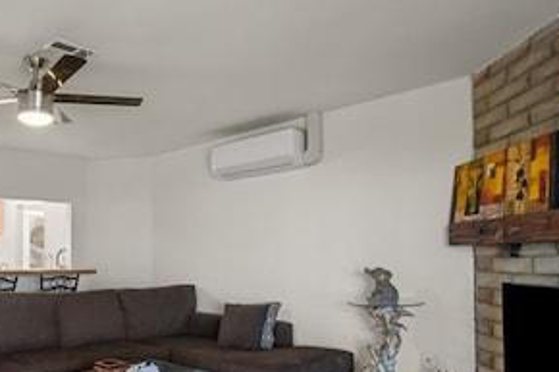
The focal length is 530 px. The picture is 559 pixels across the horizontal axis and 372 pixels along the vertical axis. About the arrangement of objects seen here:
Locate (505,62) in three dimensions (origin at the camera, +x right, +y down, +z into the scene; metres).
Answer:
(1.33, -0.72, 3.66)

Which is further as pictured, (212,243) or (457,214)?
(212,243)

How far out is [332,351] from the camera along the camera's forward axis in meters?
4.29

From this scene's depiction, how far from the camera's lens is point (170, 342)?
476 cm

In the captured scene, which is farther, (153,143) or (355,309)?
(153,143)

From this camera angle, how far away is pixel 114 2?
260cm

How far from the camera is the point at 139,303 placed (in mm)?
5070

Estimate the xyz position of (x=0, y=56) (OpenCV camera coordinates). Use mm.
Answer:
(-1669, -769, 3059)

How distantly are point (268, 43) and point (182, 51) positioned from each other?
20.1 inches

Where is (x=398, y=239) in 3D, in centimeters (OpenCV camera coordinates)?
(87, 44, 428)

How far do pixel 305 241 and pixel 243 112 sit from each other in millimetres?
1261

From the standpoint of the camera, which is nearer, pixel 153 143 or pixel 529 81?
pixel 529 81

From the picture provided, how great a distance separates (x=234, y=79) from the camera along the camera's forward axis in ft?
12.5

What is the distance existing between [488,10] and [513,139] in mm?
851

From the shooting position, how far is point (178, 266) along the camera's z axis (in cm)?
592

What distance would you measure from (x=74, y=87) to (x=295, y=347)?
9.01ft

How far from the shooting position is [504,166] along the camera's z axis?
11.4 ft

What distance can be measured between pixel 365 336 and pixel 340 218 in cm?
99

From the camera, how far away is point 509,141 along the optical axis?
359 centimetres

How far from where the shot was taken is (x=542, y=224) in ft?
9.93

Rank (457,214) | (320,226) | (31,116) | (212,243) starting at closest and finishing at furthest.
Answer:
(31,116) < (457,214) < (320,226) < (212,243)

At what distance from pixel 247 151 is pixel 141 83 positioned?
4.88 ft

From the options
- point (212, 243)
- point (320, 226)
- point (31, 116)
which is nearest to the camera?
point (31, 116)
